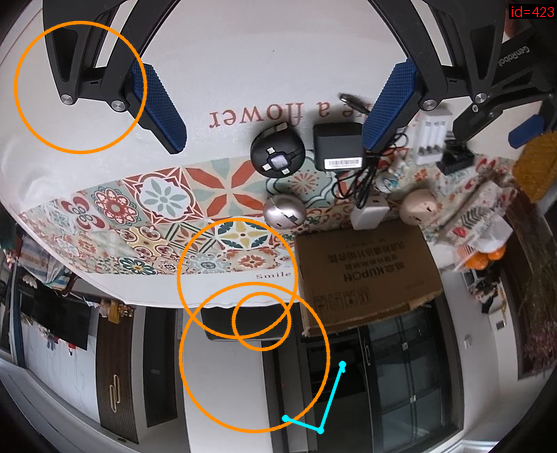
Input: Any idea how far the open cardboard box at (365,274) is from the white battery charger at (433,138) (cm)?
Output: 21.0 cm.
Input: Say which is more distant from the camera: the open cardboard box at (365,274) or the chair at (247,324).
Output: The chair.
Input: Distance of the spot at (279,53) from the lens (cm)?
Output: 13.8 cm.
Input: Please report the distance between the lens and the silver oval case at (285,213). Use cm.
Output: 25.3 cm.
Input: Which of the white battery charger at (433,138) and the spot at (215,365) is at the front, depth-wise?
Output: The white battery charger at (433,138).
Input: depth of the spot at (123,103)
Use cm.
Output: 6.0 cm.
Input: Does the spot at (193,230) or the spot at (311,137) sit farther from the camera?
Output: The spot at (193,230).
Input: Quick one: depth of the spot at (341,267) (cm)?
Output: 29.4 cm.
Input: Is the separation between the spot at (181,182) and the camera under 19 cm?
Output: No.
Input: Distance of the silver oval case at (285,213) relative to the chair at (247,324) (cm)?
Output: 70.1 cm.
